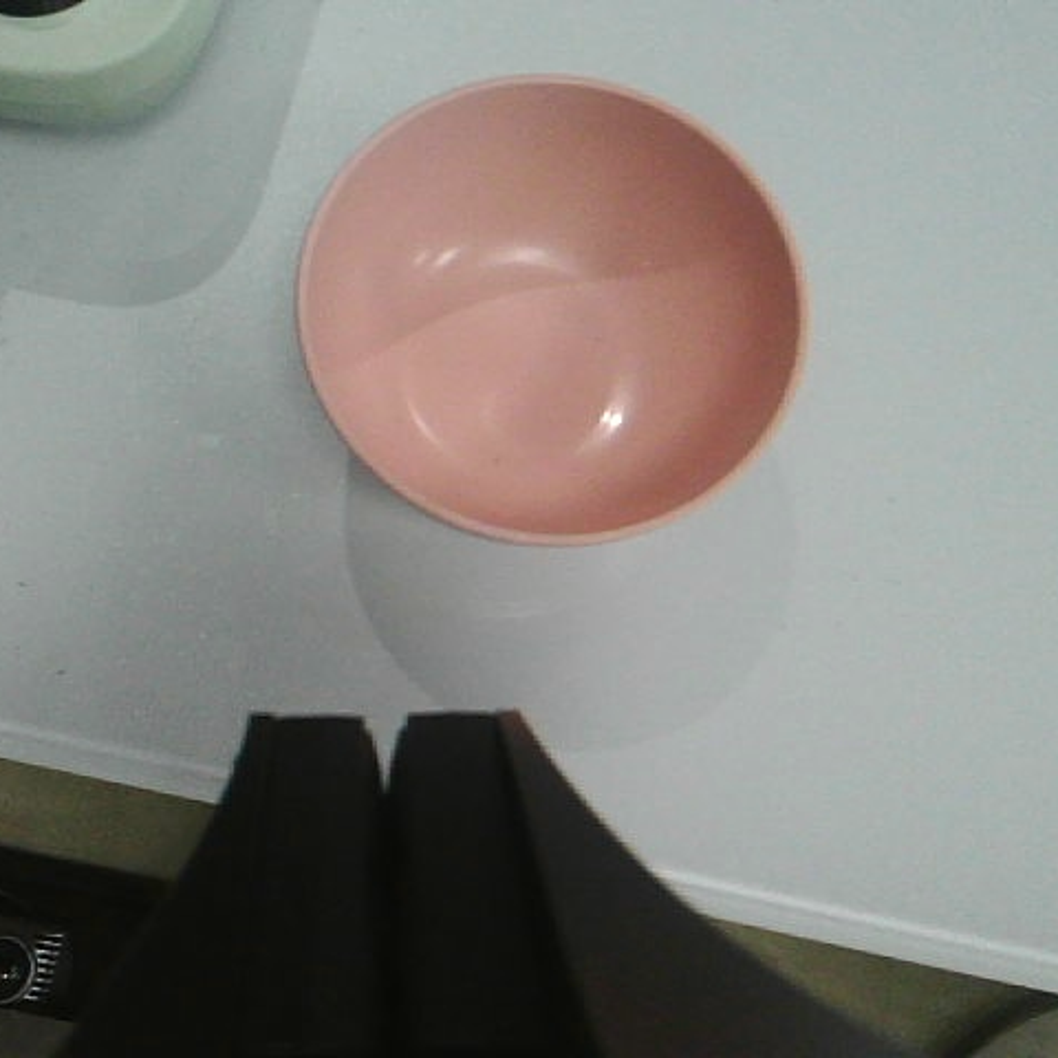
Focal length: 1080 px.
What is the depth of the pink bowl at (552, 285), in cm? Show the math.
Real size ≈ 14.1 cm
Opposite edges: (377, 136), (723, 482)
Size in pixels = sqrt((723 - 377)^2 + (482 - 136)^2) = 489 px
Distance = focal length * real size / size in pixels = 1080 * 14.1 / 489 = 31.1 cm
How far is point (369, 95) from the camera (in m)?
0.371
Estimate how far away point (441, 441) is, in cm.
32.8
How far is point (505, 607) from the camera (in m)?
0.323
